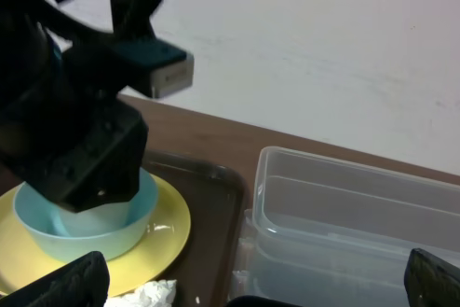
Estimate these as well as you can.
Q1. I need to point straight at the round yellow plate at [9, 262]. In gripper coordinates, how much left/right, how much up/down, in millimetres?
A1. Shift 203 mm to the left and 106 mm down.

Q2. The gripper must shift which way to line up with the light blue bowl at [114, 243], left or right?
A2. Should be left.

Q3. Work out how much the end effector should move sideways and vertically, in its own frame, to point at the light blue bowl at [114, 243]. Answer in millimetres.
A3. Aligning the claw with the light blue bowl at [114, 243] in the gripper's own frame takes 119 mm to the left and 98 mm down.

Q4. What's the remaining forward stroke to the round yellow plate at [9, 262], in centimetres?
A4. The round yellow plate at [9, 262]: 12.2 cm.

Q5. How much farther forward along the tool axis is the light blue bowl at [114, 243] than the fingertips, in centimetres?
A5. Approx. 13.8 cm.

